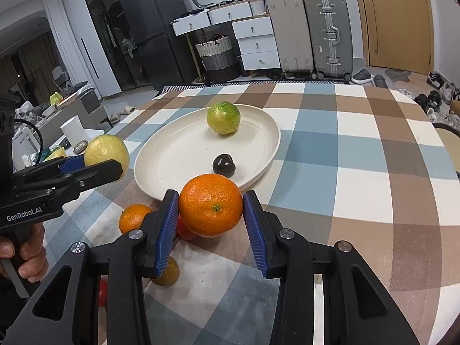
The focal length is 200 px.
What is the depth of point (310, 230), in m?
0.152
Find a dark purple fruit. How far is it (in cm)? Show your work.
Location: (223, 166)
Opposite edges: (213, 161), (235, 168)
Apparent size = sqrt((235 - 213)**2 + (168 - 161)**2) = 23 px
True size ~ 2.6 cm
Depth = focal length * true size / apparent size = 200 * 2.6 / 23 = 22.6 cm
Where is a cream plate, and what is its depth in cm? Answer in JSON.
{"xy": [182, 151], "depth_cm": 30.9}
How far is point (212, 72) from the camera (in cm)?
204.8
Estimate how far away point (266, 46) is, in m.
1.623
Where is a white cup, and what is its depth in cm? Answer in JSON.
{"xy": [72, 129], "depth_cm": 69.9}
